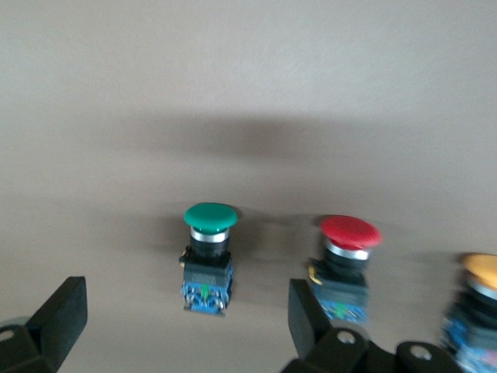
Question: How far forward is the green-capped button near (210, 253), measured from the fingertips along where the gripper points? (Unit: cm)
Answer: 8.6

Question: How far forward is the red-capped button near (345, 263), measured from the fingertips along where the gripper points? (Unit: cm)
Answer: 6.7

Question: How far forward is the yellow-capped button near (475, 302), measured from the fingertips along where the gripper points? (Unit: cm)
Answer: 6.5

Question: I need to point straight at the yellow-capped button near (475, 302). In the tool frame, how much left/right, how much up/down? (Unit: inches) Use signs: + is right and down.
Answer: (7.5, 1.8)

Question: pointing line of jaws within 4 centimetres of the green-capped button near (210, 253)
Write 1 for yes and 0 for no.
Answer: 1

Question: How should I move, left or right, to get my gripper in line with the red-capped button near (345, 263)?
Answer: right

